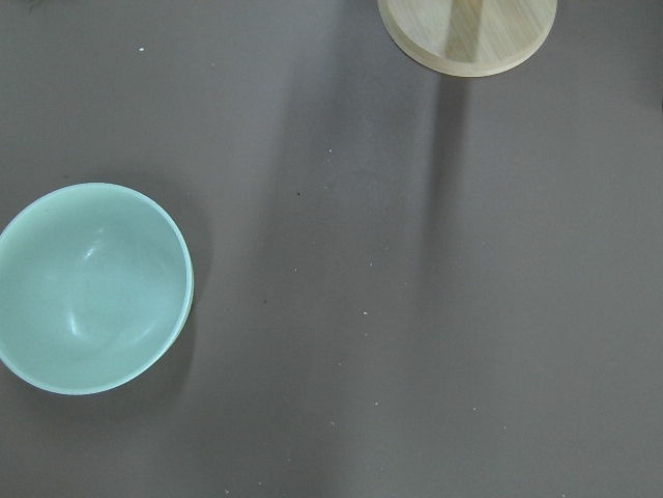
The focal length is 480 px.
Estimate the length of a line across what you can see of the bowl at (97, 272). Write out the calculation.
Real size ≈ 13.5 cm
Edge pixels: (96, 184), (96, 391)
Size in pixels = 391 - 184 = 207 px
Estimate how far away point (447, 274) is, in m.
0.36
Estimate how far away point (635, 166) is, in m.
0.38
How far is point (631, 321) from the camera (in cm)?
35.6
